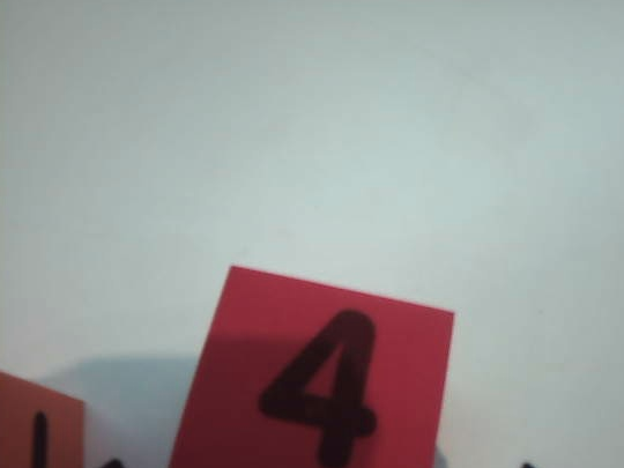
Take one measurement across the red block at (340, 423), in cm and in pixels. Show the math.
Actual size ≈ 4.8 cm
Opposite edges: (189, 393), (433, 442)
Apparent size = √((433 − 189)² + (442 − 393)²) = 249 px
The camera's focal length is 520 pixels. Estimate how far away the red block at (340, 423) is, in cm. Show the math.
Depth = focal length × actual size ÷ apparent size = 520 × 4.8 ÷ 249 = 10.0 cm
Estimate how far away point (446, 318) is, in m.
0.11
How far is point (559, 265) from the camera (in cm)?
17.5
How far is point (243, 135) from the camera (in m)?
0.18
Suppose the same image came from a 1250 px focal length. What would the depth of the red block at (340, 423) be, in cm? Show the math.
Depth = focal length × actual size ÷ apparent size = 1250 × 4.8 ÷ 249 = 24.1 cm
